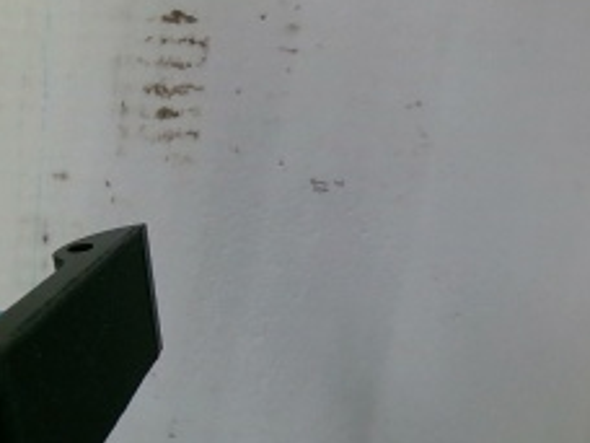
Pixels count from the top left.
Depth estimate for pixel (x=244, y=66), please. Use cm. Number only.
27.3
In this picture, how far from the camera is pixel (x=192, y=379) in cm? Number only.
28.4
How far back from the lens is pixel (x=27, y=47) in cm? Number only.
28.7
